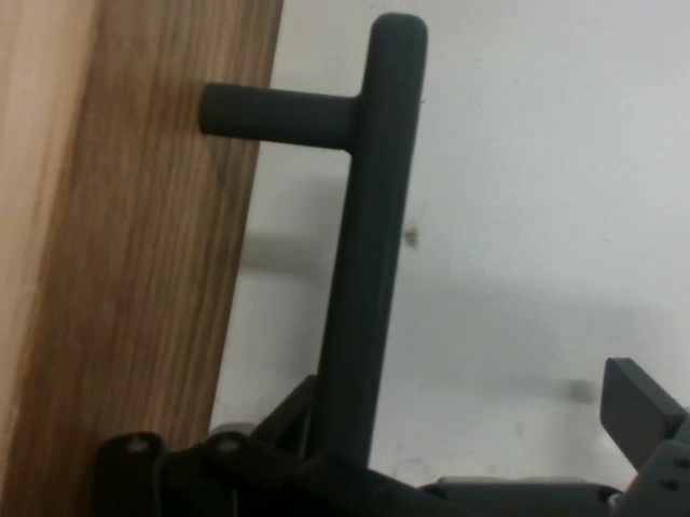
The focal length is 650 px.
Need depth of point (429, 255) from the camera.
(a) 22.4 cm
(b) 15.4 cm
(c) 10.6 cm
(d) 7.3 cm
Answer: a
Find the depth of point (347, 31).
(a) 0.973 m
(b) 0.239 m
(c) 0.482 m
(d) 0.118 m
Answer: b
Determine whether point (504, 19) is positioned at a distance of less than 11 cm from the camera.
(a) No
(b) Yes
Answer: a
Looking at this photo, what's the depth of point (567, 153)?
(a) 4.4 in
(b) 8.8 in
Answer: b
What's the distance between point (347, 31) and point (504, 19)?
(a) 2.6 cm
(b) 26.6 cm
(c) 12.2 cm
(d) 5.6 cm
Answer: d
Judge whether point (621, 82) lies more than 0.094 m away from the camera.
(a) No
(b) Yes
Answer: b
